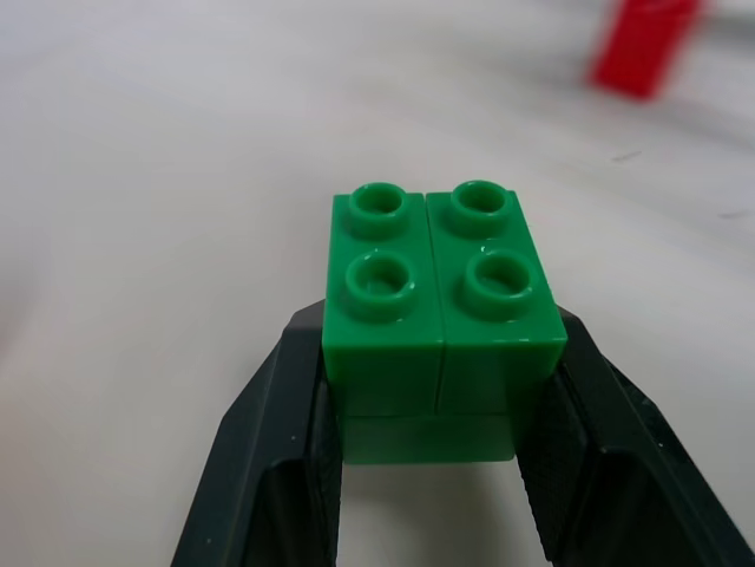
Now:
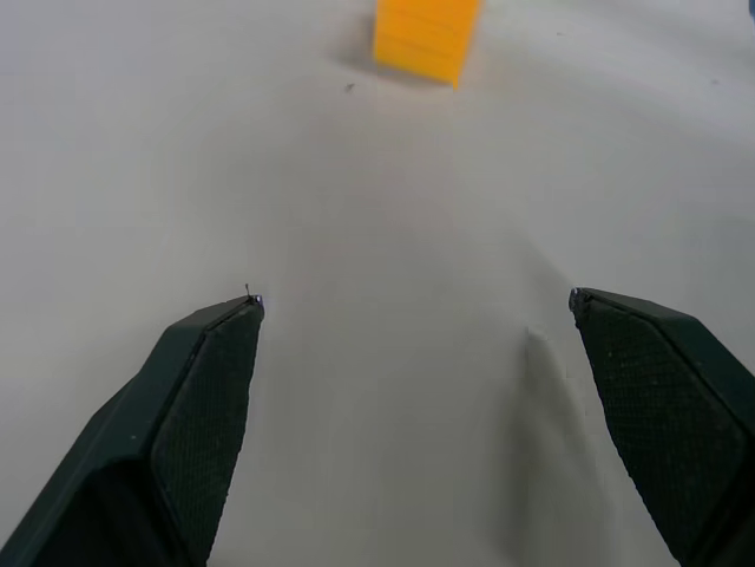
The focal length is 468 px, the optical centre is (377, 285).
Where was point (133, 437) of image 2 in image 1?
on the gripper
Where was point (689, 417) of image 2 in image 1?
on the gripper
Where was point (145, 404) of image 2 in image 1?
on the gripper
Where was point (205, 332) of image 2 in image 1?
on the gripper
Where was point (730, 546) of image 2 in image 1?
on the gripper
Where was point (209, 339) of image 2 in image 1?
on the gripper
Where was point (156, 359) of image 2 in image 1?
on the gripper
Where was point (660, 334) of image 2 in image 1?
on the gripper
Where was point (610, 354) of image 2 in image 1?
on the gripper
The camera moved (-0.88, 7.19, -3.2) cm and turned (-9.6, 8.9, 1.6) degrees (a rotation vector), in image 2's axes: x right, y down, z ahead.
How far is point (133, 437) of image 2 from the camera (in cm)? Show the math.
Match in image 1: it moves with the camera, so can't triangulate
Depth by eye ≈ 5.7 cm
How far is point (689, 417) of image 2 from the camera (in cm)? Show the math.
Match in image 1: it moves with the camera, so can't triangulate
Depth by eye ≈ 6.4 cm
